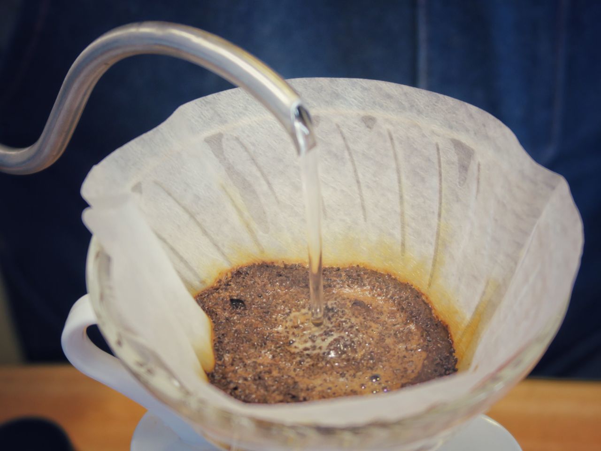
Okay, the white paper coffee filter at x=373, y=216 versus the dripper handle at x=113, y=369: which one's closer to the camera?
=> Pretty sure it's the dripper handle.
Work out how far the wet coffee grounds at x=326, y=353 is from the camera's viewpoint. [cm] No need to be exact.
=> Depth: 22cm.
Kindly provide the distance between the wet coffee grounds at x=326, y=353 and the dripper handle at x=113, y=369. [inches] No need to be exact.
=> Looks like 2in.
